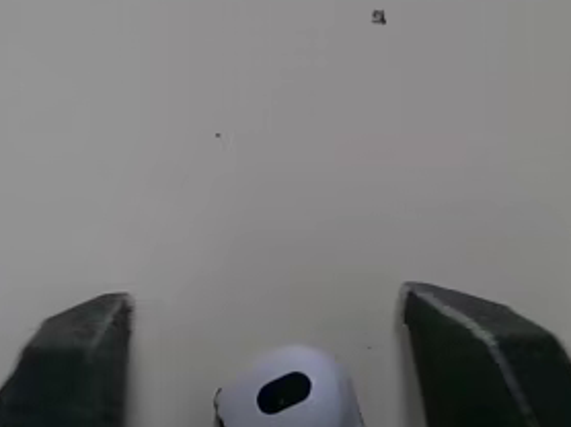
Distance (the spot at <64, 257>, the spot at <496, 352>) (millimetres):
55
Distance (the spot at <389, 286>, the spot at <381, 397>) (millimetres):
14
Distance (the spot at <485, 335>, the spot at <446, 257>) (millimetres):
31
the spot at <389, 286> depth value (millimetres):
105
